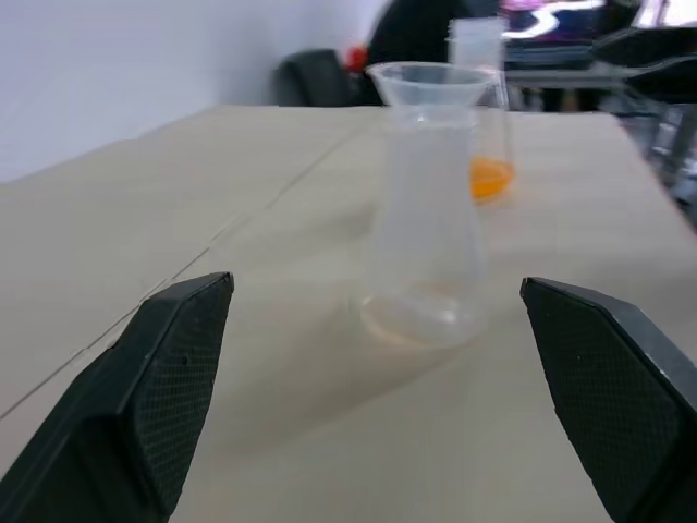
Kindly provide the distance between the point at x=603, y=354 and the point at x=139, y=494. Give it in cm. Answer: 8cm
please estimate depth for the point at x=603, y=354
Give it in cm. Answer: 7cm
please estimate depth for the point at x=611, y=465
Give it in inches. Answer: 3in
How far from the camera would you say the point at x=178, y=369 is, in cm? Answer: 7cm
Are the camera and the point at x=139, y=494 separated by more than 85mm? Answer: nope
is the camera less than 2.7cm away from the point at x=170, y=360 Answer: nope
